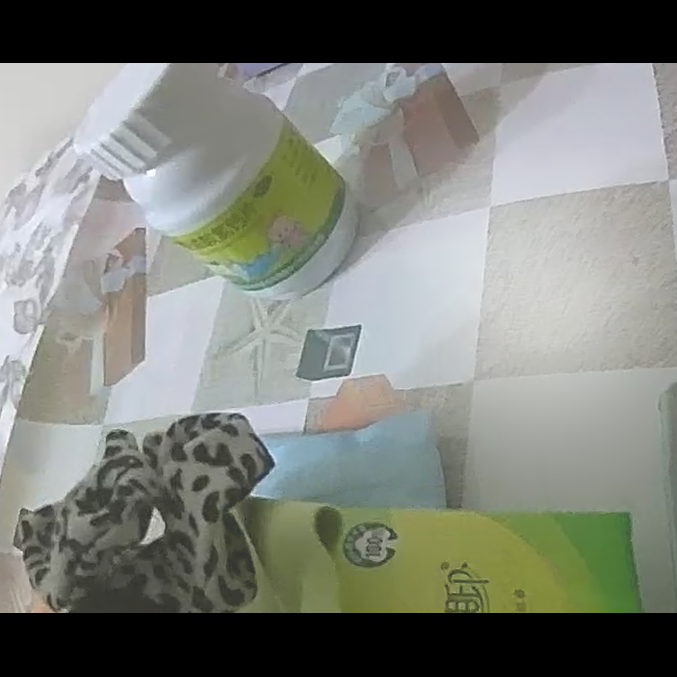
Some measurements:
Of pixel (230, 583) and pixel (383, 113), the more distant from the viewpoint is pixel (383, 113).
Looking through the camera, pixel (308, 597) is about 10.6 cm away.
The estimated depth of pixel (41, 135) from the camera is 59.7 cm.
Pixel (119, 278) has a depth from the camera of 34.2 cm.
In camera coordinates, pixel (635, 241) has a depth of 18.1 cm.
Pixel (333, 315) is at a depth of 23.9 cm.
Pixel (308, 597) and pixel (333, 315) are 14.4 cm apart.
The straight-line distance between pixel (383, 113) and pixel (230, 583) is 22.5 cm.
